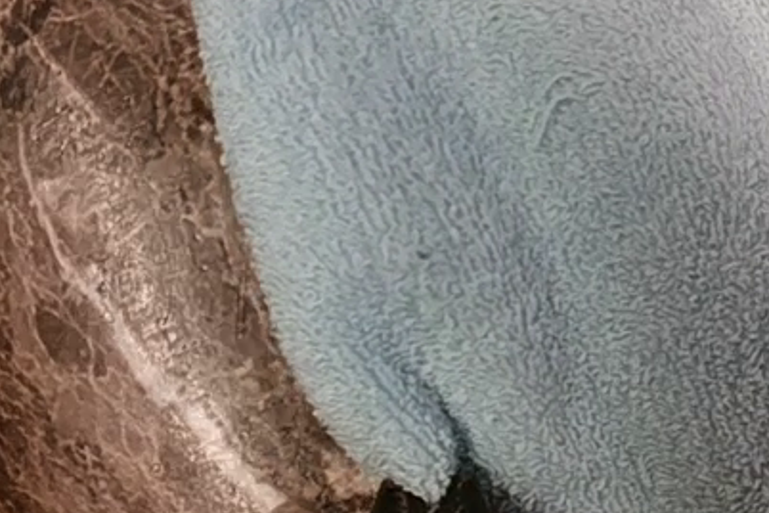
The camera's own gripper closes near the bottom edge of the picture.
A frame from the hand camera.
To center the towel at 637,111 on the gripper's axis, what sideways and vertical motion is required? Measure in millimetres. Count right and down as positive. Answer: (+37, -49)
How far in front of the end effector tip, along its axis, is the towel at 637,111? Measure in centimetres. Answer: 4.2
